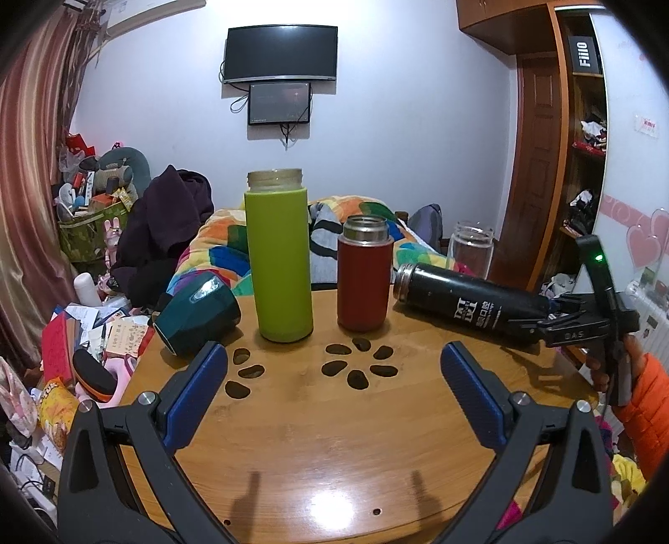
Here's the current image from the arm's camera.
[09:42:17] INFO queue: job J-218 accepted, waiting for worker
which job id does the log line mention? J-218
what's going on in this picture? a gripper's two jaws reach over a wooden table holding several bottles and a clear jar, while another hand-held gripper is at a black bottle on the right, in a cluttered room.
Is the round wooden tabletop near (326, 440) out past 40 centimeters from the camera? no
What's the 3D distance the brown wooden door near (531, 176) to the black flat television near (280, 53)? (in centimeters) Looks like 222.7 centimeters.
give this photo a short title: bottles on a wooden table
